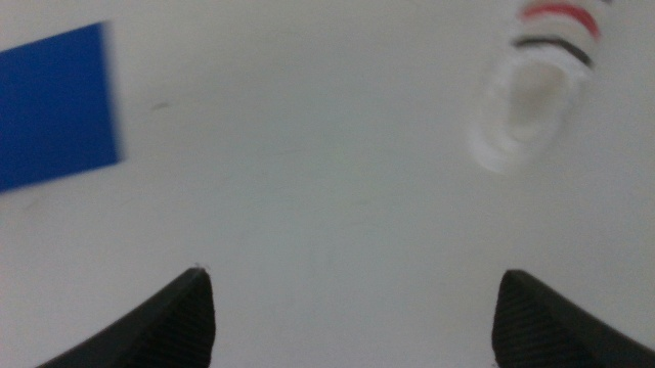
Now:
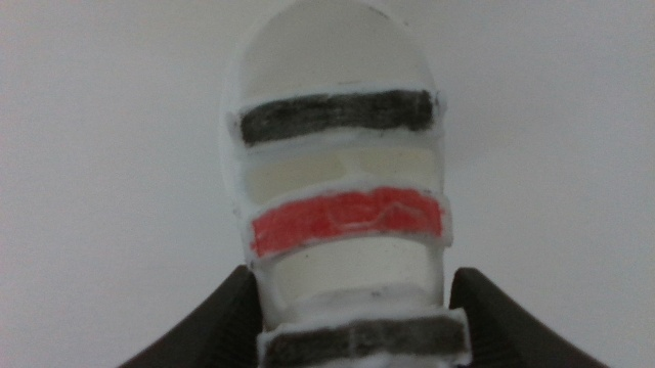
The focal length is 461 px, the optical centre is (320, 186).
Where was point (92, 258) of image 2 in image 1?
[287, 24]
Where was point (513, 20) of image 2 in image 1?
out of view
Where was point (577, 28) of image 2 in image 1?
out of view
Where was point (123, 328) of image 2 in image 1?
[292, 70]
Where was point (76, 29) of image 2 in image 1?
out of view
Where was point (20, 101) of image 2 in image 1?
out of view
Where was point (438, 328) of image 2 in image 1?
on the gripper
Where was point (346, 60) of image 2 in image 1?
out of view
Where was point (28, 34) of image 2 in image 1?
out of view
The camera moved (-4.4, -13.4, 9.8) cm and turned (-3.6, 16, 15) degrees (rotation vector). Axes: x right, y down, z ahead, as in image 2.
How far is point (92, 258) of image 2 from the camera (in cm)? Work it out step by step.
Match in image 1: (287, 24)
Lens distortion: small
With the camera's turn undone = (287, 24) rotated by (3.6, -16, -15) degrees = (100, 10)
Disparity in y = 10 - 258 = -248 px
Pixels from centre = 10 - 186 = -176 px
Depth = (focal length * move down - pixels from centre * move ahead) / disparity = (461 * (-13.4) - (-176) * 9.8) / (-248) = (-6177.4 - (-1724.8)) / (-248) = -4452.6 / (-248) = 18.0 cm
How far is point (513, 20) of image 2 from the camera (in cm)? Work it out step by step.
Match in image 1: out of view, so can't triangulate
Depth by eye: about 19.0 cm
